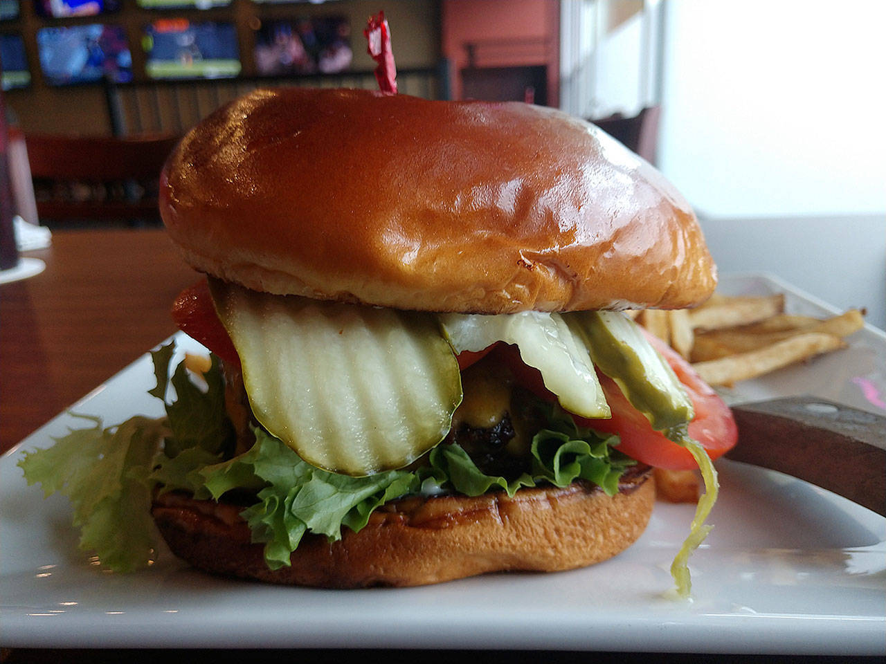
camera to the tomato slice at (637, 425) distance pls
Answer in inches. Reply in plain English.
I'd estimate 7.9in.
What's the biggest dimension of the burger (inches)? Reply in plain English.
It comes to about 5.7in.
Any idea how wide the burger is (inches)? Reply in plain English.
I'd put it at 3.9in.
